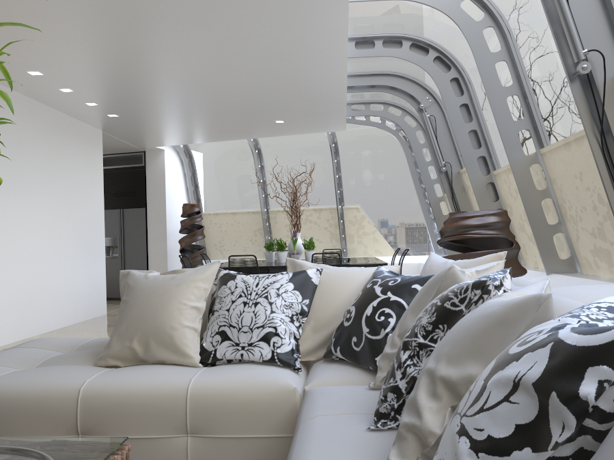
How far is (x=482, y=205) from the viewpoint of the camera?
6468 millimetres

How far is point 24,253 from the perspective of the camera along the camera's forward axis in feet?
23.4

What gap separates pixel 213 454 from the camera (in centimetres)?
244

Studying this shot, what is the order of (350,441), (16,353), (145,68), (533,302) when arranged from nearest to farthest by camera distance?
(533,302)
(350,441)
(16,353)
(145,68)

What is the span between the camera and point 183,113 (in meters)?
8.52

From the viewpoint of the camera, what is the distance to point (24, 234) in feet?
23.5

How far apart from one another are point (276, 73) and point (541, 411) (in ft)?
20.1

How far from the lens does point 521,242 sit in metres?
6.23

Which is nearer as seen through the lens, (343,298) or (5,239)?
(343,298)

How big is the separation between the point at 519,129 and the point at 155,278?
3.31 m

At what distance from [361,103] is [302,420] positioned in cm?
816

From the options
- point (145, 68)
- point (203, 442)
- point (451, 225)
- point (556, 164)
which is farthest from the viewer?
point (145, 68)

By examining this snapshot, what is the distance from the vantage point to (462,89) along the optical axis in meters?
6.59

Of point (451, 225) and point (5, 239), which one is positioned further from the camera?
point (5, 239)

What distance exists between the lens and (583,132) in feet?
13.1

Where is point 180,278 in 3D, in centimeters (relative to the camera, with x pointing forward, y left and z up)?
(299, 62, -24)

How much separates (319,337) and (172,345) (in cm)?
69

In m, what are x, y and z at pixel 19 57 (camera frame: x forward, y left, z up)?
(5.85, 2.77, 1.66)

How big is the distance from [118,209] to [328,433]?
10.9 metres

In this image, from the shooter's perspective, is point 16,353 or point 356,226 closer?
point 16,353

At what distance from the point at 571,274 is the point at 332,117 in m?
5.06

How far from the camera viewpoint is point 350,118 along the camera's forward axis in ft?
33.6

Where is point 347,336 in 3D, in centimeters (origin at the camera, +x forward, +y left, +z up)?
(267, -18, -47)
